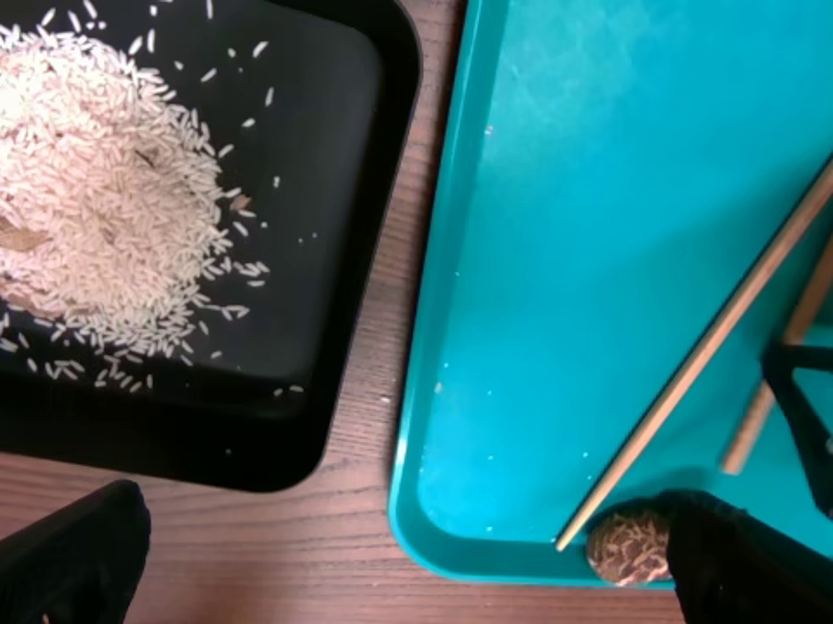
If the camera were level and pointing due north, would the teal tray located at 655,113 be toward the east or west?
east
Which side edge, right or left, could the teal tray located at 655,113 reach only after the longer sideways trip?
left
